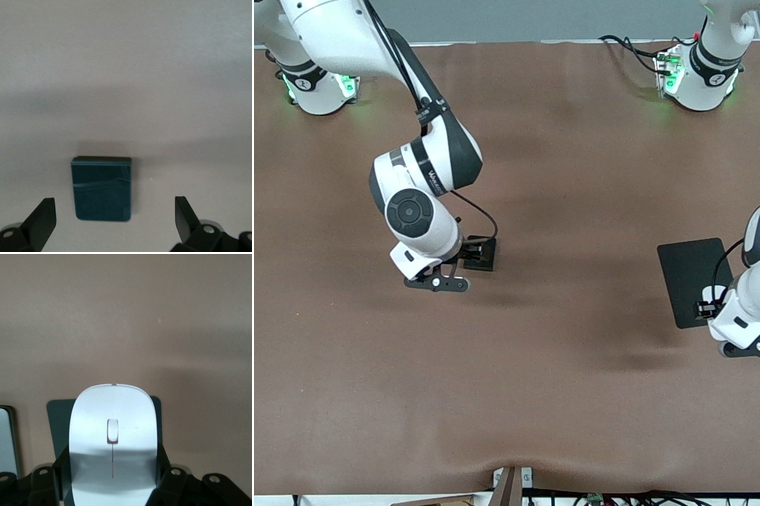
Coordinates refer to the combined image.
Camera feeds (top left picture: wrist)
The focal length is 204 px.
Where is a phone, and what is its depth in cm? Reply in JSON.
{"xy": [101, 189], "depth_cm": 24.0}
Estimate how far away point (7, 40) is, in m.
0.216
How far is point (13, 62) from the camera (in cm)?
22.2
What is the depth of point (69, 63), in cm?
21.9
